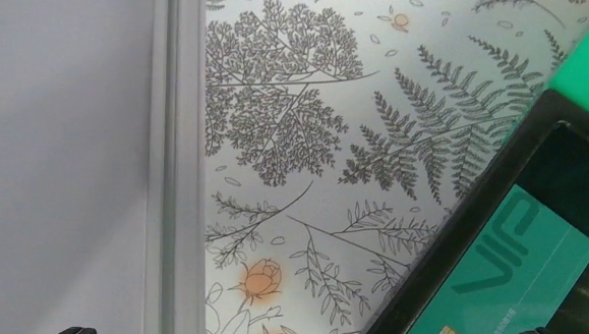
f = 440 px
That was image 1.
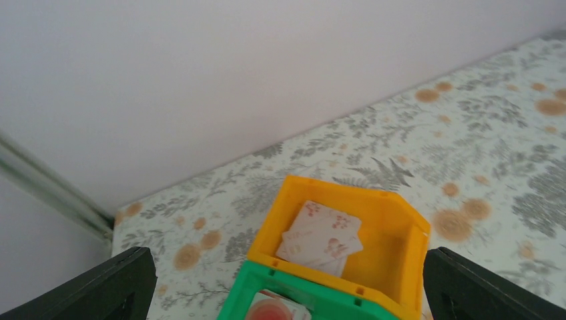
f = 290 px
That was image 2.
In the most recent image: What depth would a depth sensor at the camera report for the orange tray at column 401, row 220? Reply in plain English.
The distance between the lens and the orange tray at column 401, row 220 is 13.4 inches.
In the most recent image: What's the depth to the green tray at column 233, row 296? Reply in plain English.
The z-distance from the camera to the green tray at column 233, row 296 is 11.4 inches.
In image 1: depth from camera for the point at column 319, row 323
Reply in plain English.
The camera's distance to the point at column 319, row 323 comes out to 8.2 inches.
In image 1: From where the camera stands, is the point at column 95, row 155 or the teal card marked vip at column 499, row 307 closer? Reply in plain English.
Between the point at column 95, row 155 and the teal card marked vip at column 499, row 307, the one that comes first in depth is the teal card marked vip at column 499, row 307.
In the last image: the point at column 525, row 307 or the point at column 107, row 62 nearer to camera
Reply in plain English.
Of the point at column 525, row 307 and the point at column 107, row 62, the shallower in depth is the point at column 525, row 307.
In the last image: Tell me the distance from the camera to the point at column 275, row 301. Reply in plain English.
The distance between the lens and the point at column 275, row 301 is 12.4 inches.
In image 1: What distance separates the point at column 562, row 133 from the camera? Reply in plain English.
The point at column 562, row 133 is at a depth of 6.0 inches.
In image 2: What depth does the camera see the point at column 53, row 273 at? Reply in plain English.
The camera sees the point at column 53, row 273 at a depth of 15.3 inches.
